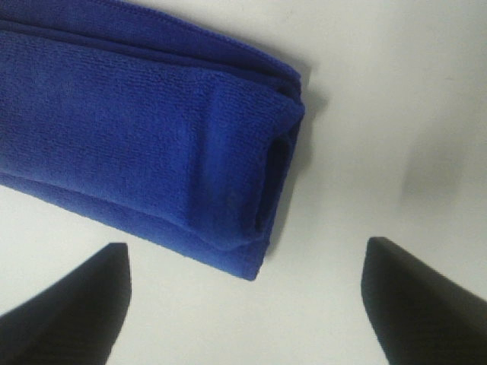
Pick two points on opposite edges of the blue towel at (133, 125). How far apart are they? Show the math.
True size ~ 9.7 cm
Endpoints: (98, 220), (174, 17)
Size in pixels = sqrt((174 - 98)**2 + (220 - 17)**2) = 217 px
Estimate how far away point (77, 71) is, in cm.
15.7
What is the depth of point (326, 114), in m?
0.152
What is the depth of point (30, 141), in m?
0.167
